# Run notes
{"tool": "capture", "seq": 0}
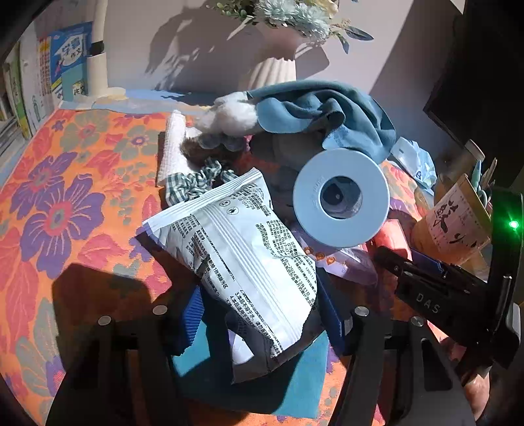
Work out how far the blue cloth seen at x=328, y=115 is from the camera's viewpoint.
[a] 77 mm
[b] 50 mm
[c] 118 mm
c
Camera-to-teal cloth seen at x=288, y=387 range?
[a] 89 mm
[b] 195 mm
a
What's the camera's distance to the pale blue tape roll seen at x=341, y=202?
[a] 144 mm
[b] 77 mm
a
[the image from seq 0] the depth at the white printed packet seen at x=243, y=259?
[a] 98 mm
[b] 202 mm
a
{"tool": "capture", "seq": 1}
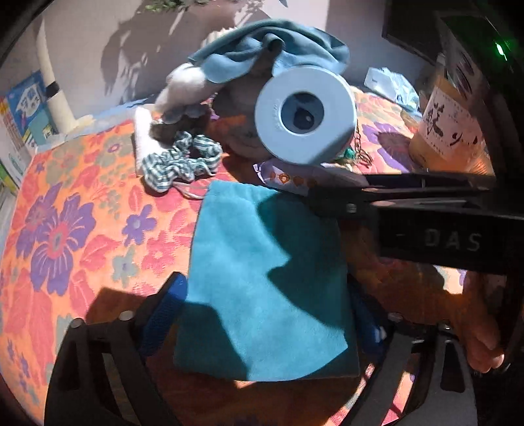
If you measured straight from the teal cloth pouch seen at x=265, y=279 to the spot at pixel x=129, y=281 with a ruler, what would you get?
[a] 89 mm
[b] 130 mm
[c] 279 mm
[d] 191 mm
a
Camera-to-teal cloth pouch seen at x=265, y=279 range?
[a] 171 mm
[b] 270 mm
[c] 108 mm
c
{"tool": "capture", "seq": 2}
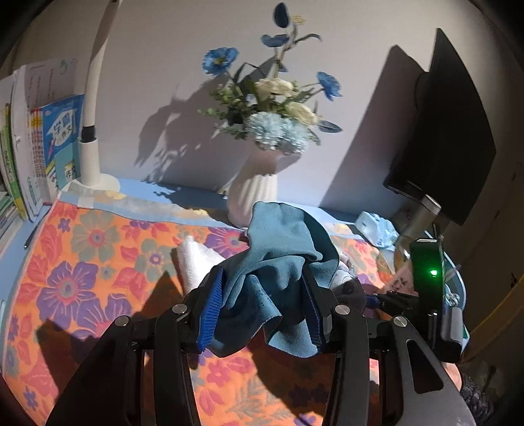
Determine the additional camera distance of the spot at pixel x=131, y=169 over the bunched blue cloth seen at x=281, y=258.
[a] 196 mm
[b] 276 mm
b
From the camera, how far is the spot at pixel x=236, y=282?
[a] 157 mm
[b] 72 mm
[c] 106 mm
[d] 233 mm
c
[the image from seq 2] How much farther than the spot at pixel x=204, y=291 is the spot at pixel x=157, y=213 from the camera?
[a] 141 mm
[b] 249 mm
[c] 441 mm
b
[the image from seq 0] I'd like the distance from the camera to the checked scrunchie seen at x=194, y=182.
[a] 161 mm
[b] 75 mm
a
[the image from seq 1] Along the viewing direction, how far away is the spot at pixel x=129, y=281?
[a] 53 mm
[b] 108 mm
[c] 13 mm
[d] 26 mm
b
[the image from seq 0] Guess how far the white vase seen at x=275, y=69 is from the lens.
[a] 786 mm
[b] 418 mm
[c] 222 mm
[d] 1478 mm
c
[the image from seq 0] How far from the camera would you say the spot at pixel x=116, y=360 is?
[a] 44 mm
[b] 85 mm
a
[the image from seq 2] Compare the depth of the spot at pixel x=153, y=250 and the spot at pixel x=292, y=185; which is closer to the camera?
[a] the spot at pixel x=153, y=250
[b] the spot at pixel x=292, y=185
a
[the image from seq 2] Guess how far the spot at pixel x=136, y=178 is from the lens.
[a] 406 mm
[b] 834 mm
a
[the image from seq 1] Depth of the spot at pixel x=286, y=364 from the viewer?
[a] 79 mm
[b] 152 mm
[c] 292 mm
a
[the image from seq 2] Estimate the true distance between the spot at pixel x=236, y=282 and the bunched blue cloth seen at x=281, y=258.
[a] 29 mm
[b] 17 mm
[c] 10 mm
a
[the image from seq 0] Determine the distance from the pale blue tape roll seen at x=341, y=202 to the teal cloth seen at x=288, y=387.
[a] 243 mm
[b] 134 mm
b
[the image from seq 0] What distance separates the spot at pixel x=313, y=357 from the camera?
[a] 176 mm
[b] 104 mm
b
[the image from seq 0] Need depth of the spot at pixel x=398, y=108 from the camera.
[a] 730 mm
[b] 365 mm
b
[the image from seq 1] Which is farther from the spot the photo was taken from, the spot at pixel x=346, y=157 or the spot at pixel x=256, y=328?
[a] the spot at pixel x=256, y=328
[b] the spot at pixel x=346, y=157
b
